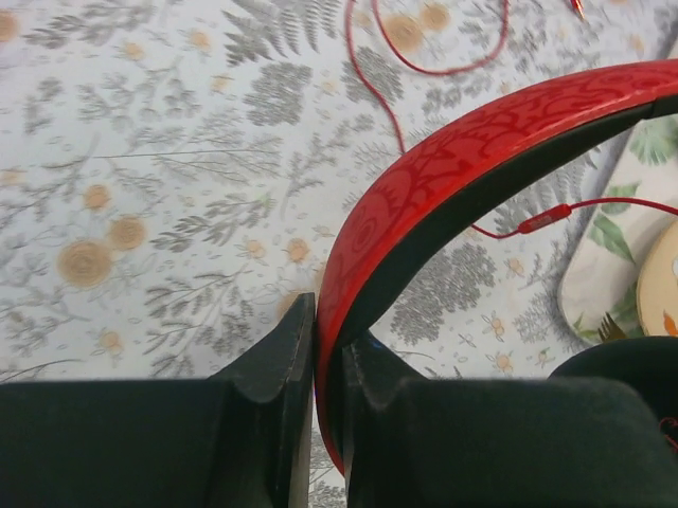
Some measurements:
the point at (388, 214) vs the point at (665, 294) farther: the point at (665, 294)
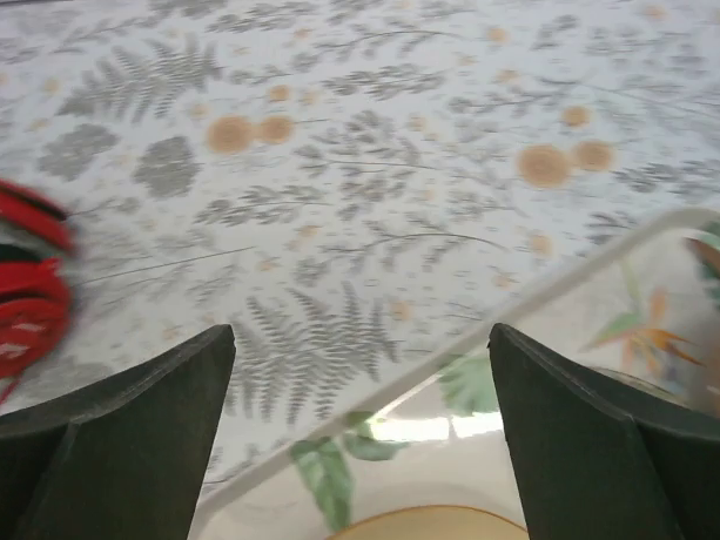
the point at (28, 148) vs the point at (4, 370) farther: the point at (28, 148)
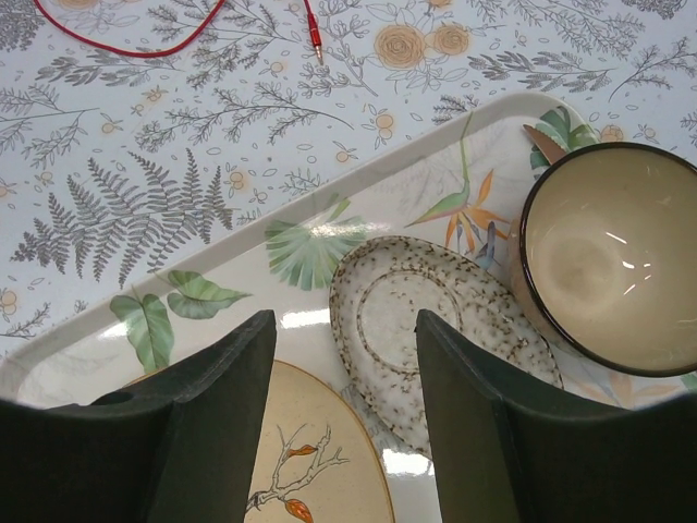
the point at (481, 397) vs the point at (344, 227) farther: the point at (344, 227)
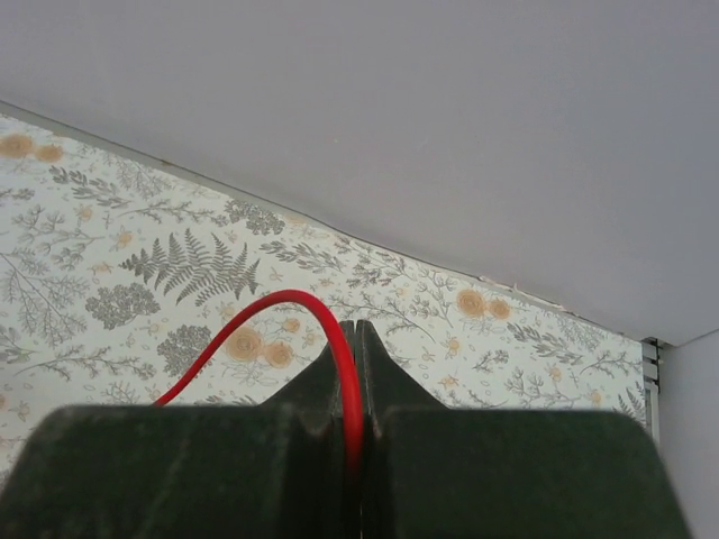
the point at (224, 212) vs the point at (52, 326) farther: the point at (224, 212)
